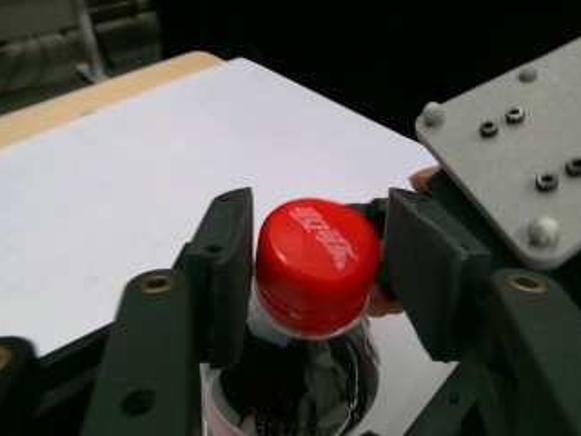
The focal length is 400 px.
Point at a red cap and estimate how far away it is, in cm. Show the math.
Location: (316, 247)
Opposite edges: (298, 330), (330, 201)
Span in the image = √((330 - 298)² + (330 - 201)²) = 133 px
True span ≈ 3.3 cm
Depth = focal length × true span / span in the image = 400 × 3.3 / 133 = 9.9 cm
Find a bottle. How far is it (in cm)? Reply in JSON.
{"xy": [298, 389], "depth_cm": 10.5}
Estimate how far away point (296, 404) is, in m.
0.105
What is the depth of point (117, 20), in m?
1.994
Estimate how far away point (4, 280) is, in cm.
31.2
